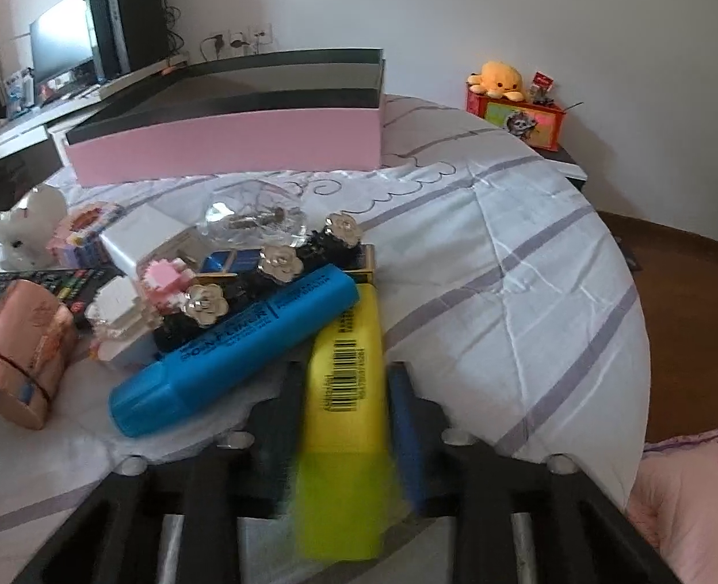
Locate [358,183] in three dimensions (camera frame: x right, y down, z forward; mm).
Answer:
(0, -68, 216)

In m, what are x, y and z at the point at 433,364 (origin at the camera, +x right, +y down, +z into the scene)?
(0.027, 0.026, 0.123)

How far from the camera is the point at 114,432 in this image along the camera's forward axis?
100 millimetres

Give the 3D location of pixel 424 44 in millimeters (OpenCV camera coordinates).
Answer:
(238, -857, 1004)

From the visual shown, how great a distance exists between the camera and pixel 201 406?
106 millimetres

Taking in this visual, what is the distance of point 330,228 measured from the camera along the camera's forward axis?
0.456ft

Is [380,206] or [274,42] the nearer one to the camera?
[380,206]

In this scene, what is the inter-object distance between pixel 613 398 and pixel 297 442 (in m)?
0.117

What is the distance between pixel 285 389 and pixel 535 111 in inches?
47.29

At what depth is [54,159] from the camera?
4.612 ft

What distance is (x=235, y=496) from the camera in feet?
0.199

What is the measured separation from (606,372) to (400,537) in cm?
10.1

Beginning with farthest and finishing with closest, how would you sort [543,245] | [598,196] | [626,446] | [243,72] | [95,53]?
[598,196]
[95,53]
[243,72]
[543,245]
[626,446]

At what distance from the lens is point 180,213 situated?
0.200 meters

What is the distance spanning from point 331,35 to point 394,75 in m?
0.272

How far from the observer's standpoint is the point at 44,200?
165mm

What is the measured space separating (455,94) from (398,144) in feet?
3.628

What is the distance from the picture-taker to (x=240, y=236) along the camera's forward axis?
0.515ft

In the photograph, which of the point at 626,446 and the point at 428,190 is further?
the point at 428,190

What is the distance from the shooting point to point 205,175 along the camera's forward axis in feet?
0.775

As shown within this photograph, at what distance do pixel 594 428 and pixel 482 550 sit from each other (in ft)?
0.277

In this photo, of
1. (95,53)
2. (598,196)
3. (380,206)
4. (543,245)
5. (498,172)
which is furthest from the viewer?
(598,196)

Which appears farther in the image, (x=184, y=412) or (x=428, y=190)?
(x=428, y=190)
